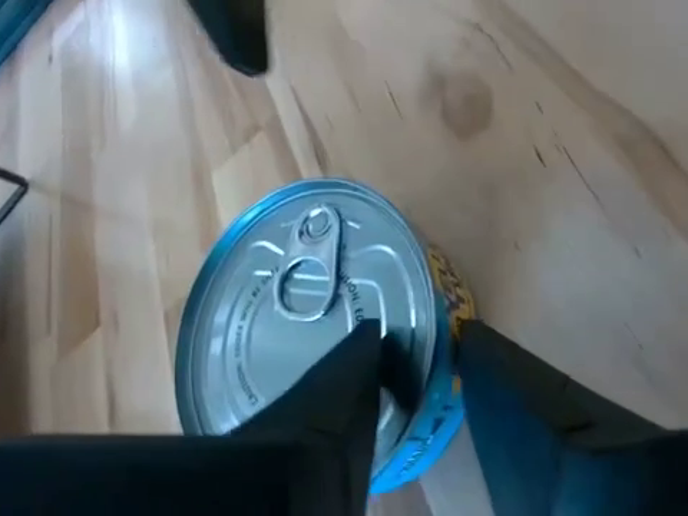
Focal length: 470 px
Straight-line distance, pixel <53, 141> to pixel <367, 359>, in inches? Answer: roughly 12in
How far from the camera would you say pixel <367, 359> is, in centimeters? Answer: Looks like 8cm.
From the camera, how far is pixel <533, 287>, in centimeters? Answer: Its depth is about 11cm.
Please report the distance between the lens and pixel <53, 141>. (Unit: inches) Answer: It's about 12in away.
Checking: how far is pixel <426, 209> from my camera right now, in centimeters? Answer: 14cm or so.
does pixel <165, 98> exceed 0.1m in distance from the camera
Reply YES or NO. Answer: YES
